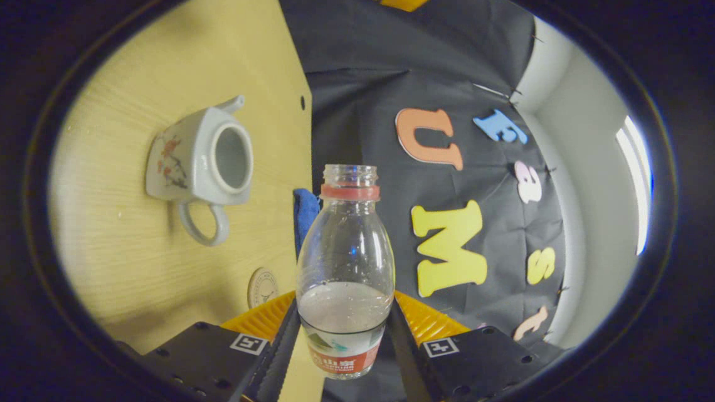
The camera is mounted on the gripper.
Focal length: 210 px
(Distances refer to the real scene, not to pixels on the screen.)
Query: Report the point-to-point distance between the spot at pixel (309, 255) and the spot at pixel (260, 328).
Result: Around 57 mm.
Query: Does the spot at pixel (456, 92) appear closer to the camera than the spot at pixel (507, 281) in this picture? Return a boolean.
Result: False
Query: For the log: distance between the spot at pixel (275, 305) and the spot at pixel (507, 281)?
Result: Around 979 mm.
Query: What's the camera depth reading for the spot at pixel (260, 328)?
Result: Around 77 mm.
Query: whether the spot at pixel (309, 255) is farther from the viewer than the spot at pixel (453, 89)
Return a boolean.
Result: False
